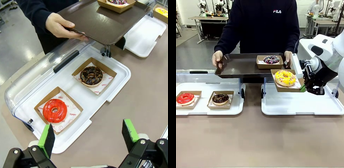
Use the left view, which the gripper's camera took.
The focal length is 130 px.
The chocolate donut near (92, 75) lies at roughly 51.3 cm from the camera.
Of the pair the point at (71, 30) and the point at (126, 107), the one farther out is the point at (126, 107).
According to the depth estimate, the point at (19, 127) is 45.6 cm from the camera.
